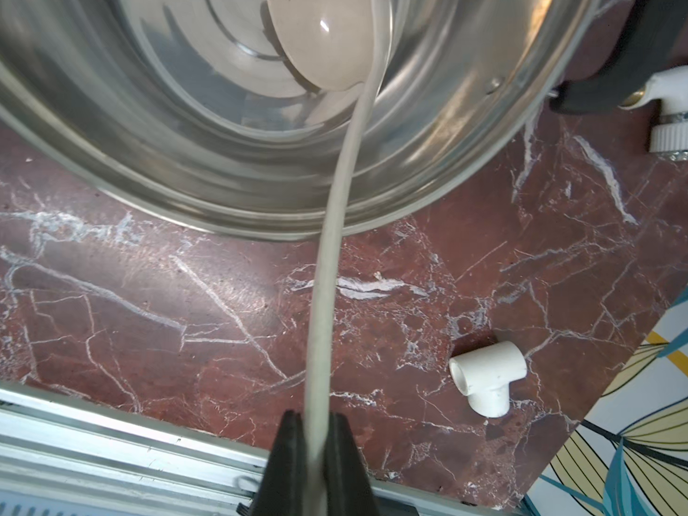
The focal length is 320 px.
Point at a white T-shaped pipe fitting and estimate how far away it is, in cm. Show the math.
Position in the image: (488, 368)
Opposite edges: (460, 392), (526, 370)
Span in the image = √((526 − 460)² + (392 − 370)²) = 70 px
Real span ≈ 6.5 cm
Depth = focal length × real span / span in the image = 320 × 6.5 / 70 = 29.7 cm
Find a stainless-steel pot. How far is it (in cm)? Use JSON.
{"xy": [153, 88], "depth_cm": 19.7}
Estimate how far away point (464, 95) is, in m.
0.162
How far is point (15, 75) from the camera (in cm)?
11.0
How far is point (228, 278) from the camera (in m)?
0.256
